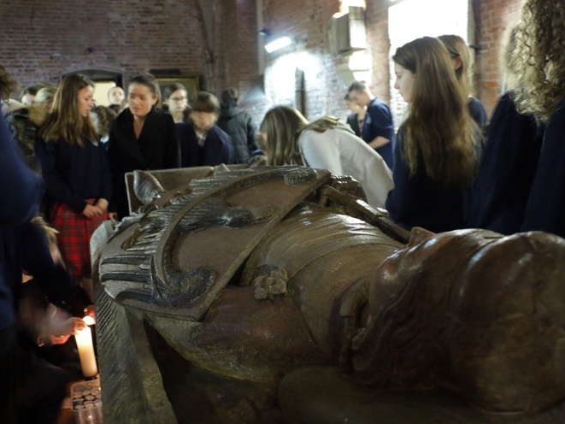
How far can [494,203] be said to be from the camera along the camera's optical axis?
1.80 meters

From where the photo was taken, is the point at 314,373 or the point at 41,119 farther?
the point at 41,119

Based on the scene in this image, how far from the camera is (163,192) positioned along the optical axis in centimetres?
267

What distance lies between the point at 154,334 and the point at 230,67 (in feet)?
36.3

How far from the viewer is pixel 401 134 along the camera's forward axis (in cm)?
240

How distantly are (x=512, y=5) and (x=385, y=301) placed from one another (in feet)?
16.8

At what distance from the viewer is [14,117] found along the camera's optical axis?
3811 mm

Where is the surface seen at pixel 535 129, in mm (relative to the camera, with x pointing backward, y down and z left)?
(-1735, -242, -743)

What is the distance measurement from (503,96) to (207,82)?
40.0ft

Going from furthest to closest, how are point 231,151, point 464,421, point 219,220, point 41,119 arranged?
1. point 231,151
2. point 41,119
3. point 219,220
4. point 464,421

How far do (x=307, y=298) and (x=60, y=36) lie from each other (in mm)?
12287

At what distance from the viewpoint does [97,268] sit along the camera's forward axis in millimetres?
2942

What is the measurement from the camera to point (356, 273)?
5.01ft

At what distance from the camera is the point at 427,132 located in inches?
91.0

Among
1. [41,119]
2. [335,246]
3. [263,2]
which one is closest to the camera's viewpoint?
[335,246]

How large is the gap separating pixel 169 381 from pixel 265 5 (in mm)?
10466

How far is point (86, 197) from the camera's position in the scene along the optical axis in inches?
159

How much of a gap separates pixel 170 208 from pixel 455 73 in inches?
53.1

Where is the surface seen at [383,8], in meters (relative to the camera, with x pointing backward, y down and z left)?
(-7.47, -2.55, -1.27)

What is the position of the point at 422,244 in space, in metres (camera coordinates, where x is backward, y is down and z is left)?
(-1.16, 0.06, -0.27)

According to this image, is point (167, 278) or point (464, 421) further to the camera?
point (167, 278)

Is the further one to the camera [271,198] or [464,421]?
[271,198]

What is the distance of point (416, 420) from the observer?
110cm
